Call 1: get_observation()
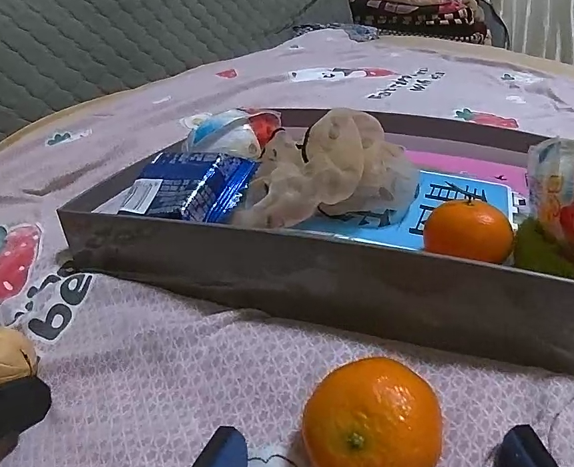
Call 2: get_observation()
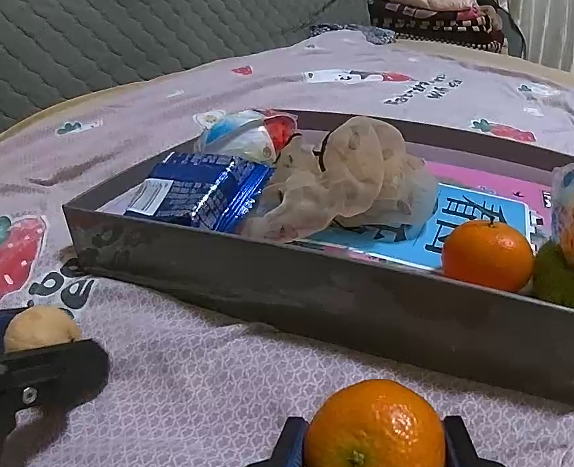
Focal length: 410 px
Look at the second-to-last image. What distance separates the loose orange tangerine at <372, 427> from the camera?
approx. 0.089 meters
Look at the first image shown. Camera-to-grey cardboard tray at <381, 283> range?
approx. 0.135 meters
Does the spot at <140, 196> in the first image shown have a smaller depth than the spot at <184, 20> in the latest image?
yep
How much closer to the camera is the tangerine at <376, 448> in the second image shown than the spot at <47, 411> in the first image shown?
0.049 meters
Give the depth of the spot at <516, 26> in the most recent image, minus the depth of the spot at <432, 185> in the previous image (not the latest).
1.779 meters
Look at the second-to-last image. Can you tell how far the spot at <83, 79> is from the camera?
approx. 0.751 meters
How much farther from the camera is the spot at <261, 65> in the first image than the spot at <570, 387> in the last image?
0.627 meters
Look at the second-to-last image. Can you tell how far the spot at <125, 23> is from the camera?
approx. 0.815 meters
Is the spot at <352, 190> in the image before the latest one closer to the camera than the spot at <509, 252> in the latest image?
nope
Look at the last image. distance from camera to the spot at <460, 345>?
approx. 0.121 meters
